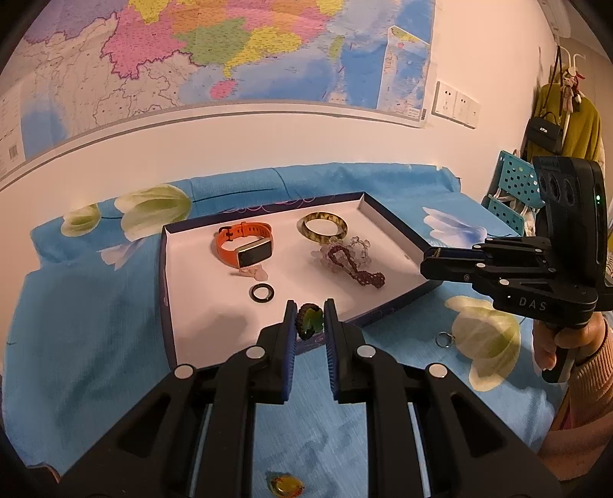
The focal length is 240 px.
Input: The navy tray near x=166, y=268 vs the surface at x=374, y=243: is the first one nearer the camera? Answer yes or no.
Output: yes
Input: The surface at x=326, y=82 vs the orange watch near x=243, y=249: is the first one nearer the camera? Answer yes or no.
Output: no
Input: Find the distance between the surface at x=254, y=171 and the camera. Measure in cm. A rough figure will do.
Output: 35
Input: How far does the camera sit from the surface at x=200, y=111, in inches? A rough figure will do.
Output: 10
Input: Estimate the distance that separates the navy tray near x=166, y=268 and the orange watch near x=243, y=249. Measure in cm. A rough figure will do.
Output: 9
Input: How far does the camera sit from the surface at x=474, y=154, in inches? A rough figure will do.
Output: 24
